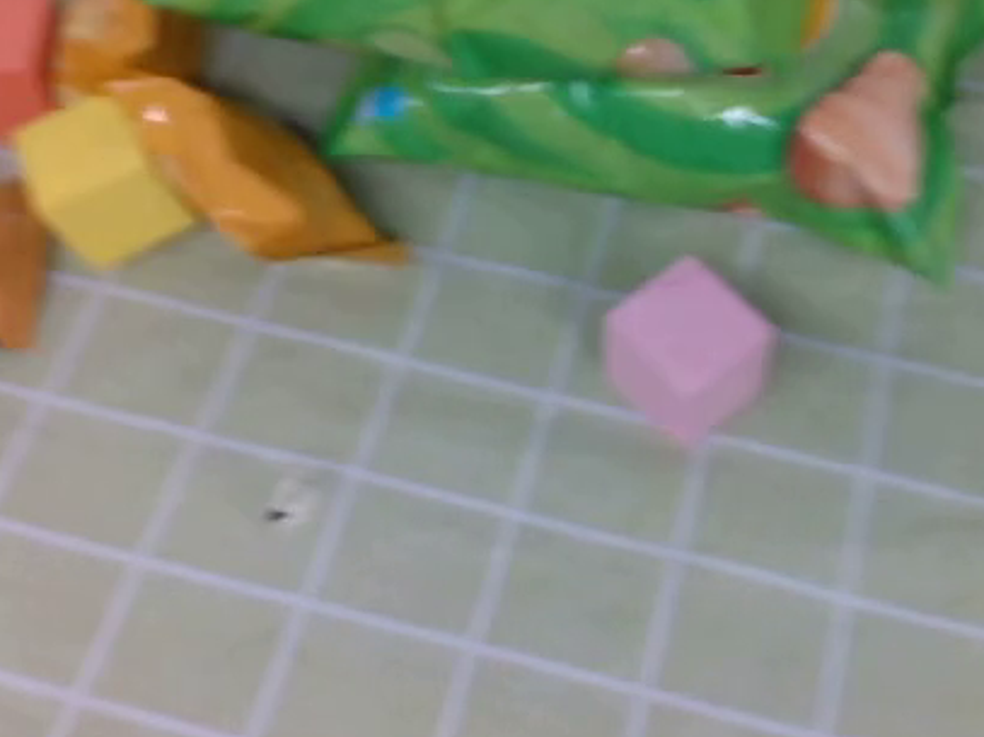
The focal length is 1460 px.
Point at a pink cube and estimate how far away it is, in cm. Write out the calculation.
Pixel: (685, 346)
Edges: (634, 404), (740, 298)
Apparent size = √((740 − 634)² + (404 − 298)²) = 150 px
True size ≈ 4.5 cm
Distance = focal length × true size ÷ apparent size = 1460 × 4.5 ÷ 150 = 43.8 cm
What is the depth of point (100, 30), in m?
0.442
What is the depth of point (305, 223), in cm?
42.1
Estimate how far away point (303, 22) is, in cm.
43.3
